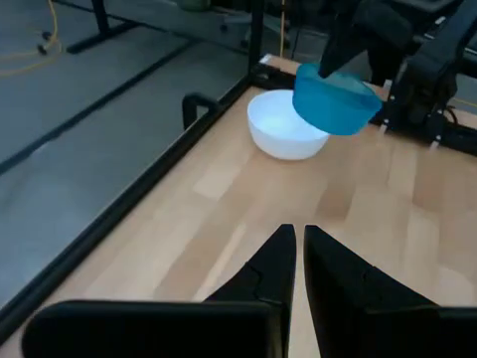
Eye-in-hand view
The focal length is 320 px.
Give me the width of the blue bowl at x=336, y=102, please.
roughly 0.104 m
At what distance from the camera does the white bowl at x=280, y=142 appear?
roughly 0.538 m
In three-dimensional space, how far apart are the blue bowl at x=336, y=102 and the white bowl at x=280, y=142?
roughly 0.156 m
